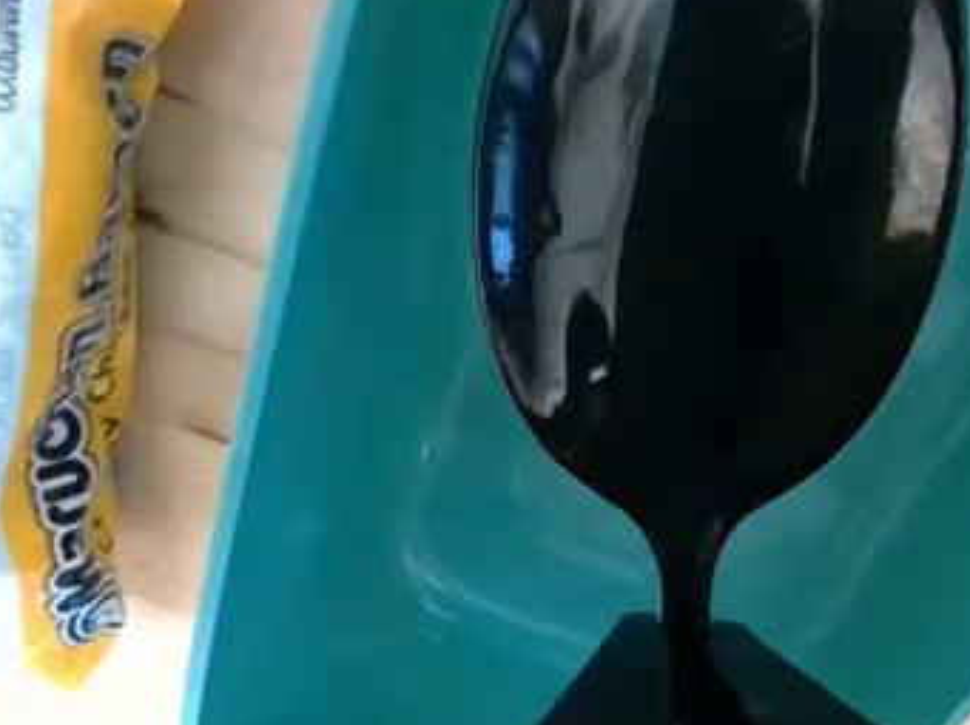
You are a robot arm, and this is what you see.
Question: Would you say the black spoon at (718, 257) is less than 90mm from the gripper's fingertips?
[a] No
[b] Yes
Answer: b

